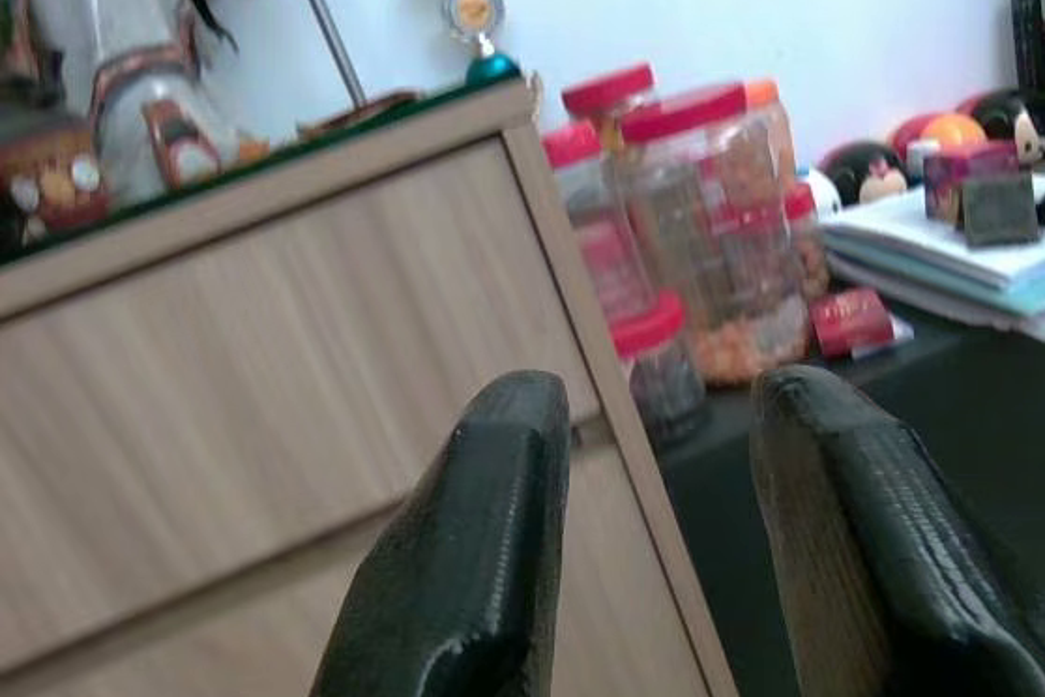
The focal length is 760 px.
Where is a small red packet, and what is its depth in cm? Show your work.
Position in the image: (851, 321)
Edge pixels: (816, 331), (888, 313)
Size in the image = sqrt((888 - 816)**2 + (331 - 313)**2) = 74 px
Physical size ~ 6.9 cm
Depth = focal length * physical size / size in the image = 760 * 6.9 / 74 = 70.9 cm
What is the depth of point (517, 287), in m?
0.38
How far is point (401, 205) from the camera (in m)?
0.36
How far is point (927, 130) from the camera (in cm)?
95.0
